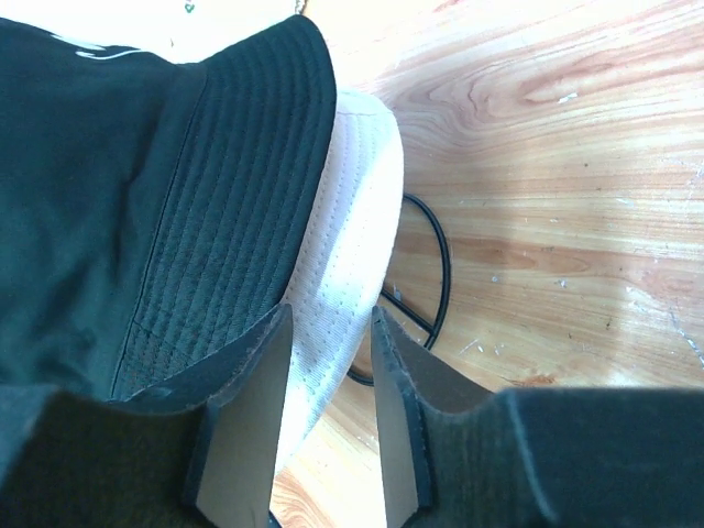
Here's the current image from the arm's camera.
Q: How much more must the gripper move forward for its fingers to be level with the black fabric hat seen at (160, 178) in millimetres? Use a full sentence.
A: Measured along the approach axis, the fingertips are short of the black fabric hat seen at (160, 178) by 55 mm.
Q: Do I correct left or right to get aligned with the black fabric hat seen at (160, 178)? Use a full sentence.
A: With the gripper as reference, the black fabric hat seen at (160, 178) sits to the left.
